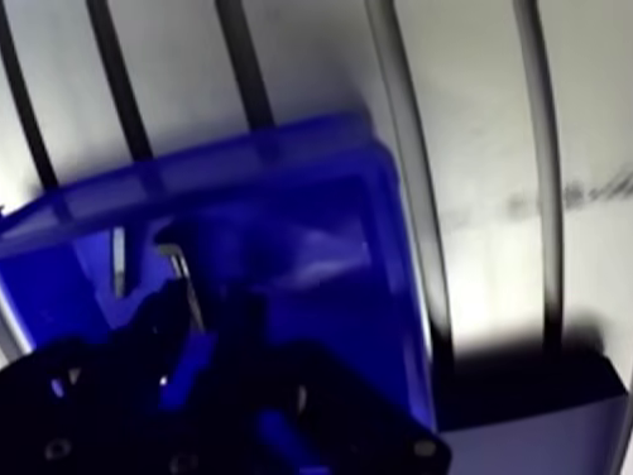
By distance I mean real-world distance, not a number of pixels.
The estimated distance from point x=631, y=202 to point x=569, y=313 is 54 mm.
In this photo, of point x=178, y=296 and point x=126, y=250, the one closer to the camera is point x=178, y=296.
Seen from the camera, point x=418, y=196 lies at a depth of 177 mm.
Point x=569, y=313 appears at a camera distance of 184 mm.
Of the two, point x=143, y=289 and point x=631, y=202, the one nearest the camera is point x=631, y=202.
